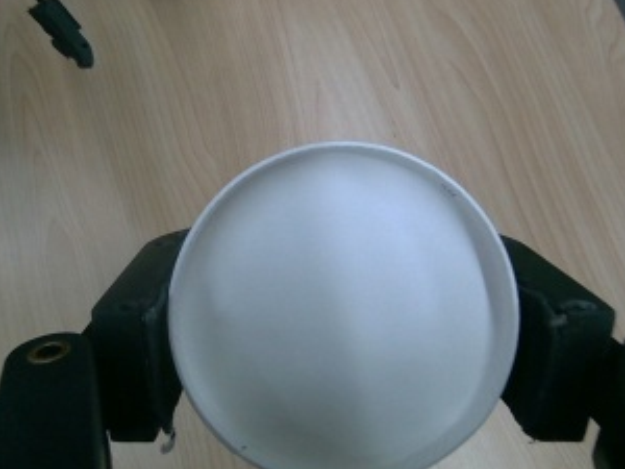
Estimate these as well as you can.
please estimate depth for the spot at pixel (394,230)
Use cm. around 7.7 cm
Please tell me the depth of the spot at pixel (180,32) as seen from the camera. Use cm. around 36.1 cm
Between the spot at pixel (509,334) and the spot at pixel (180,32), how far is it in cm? around 36.6 cm
